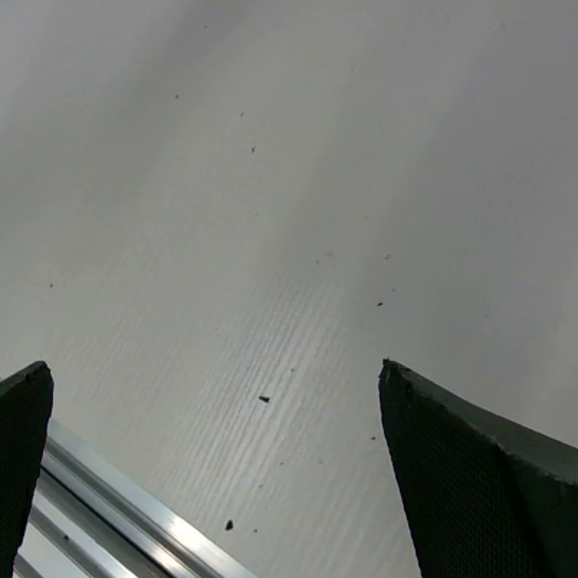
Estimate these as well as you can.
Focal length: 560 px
does the metal rail at (109,564) fall within 10 centimetres of gripper tips
Options: Yes | No
Answer: No
